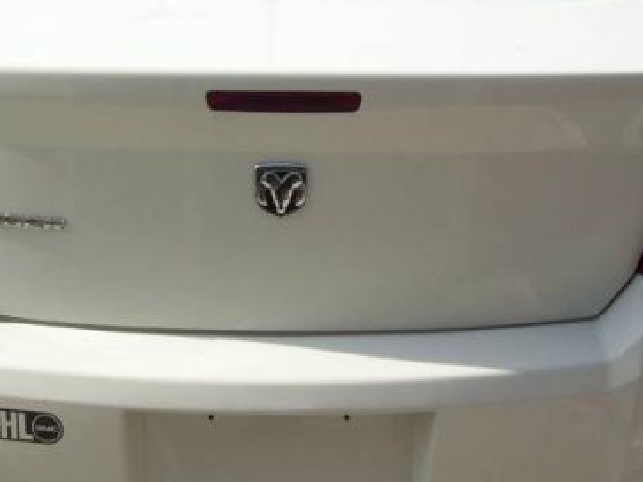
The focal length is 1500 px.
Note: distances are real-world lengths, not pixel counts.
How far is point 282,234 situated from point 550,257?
17.1 inches

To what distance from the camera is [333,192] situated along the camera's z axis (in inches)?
92.3

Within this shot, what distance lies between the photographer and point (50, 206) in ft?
7.75

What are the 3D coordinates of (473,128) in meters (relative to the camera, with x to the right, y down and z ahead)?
(0.24, -0.17, 2.32)

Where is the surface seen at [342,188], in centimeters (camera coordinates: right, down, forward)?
(3, -8, 234)

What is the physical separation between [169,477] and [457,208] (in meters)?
0.63

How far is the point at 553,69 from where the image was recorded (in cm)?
236

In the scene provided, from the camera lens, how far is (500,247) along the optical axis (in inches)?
94.7

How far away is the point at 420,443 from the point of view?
2.40m

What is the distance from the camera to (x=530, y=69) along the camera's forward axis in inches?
92.5

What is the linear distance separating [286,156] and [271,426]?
427 mm

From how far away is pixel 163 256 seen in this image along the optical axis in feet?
7.81

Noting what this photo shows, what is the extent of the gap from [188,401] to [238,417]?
3.3 inches

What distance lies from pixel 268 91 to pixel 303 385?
1.51 ft

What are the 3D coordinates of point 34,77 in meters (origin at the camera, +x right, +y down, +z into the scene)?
(-0.44, -0.25, 2.30)

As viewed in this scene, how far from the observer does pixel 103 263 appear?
2389 mm

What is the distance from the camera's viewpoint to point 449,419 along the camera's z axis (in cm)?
236

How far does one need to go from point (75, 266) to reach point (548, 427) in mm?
792
